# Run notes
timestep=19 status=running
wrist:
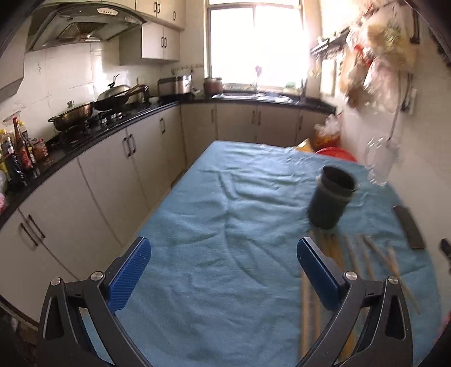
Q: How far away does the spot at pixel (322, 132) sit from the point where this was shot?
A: 1.13 meters
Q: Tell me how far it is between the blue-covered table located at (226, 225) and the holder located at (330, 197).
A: 0.19 meters
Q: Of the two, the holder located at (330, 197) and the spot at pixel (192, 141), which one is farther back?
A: the spot at pixel (192, 141)
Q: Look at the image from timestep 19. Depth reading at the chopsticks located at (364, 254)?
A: 0.23 meters
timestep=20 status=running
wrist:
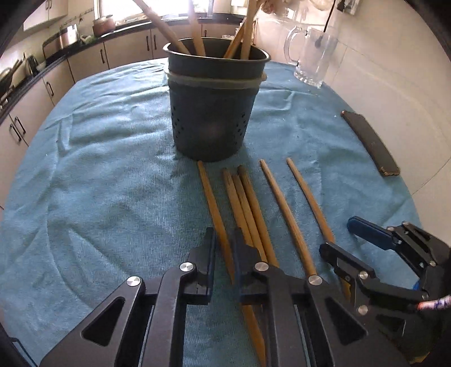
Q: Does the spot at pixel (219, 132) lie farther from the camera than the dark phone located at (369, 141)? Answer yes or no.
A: no
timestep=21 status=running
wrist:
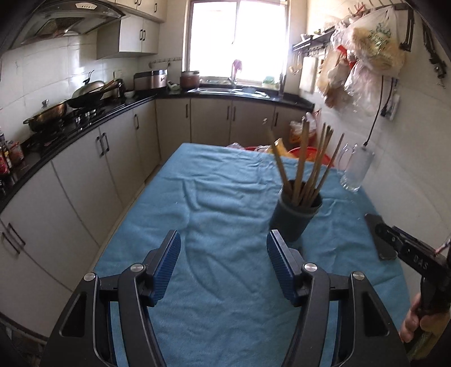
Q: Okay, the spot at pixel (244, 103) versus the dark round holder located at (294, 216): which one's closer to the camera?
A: the dark round holder located at (294, 216)
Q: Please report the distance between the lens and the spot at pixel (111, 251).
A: 0.26 meters
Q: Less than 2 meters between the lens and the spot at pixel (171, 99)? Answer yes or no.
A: yes
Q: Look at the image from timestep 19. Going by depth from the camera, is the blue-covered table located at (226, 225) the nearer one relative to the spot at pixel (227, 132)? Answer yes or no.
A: yes
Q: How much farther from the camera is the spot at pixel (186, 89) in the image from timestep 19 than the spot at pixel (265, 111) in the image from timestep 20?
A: 1.24 meters
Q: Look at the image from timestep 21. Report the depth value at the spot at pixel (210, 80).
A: 1.78 meters
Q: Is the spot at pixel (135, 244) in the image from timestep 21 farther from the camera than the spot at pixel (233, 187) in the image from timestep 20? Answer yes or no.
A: yes
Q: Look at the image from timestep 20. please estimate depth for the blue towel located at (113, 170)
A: 0.15 meters
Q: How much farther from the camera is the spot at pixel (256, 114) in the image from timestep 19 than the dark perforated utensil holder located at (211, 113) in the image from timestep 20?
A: 1.28 meters
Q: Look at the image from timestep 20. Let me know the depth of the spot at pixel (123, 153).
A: 0.16 meters
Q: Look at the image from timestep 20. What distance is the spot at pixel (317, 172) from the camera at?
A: 0.18 meters
